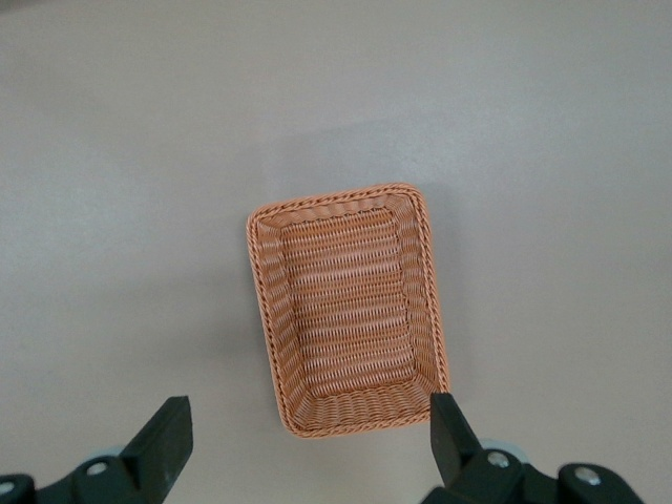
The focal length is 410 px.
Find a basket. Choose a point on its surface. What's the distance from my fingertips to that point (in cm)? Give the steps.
Where the fingertips would meet: pixel (311, 401), depth ≈ 16.4 cm
Basket: pixel (341, 259), depth ≈ 60.4 cm
Ahead = object depth − fingertip depth = 60.4 − 16.4 = 44.0 cm
Right of the fingertips ≈ 1.5 cm
Down from the fingertips ≈ -5.1 cm
Total distance = √(ahead² + right² + down²) = √(44.0² + 1.5² + (-5.1)²) = 44.3 cm
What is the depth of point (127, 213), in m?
0.61
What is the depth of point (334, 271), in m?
0.61
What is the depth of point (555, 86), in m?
0.57
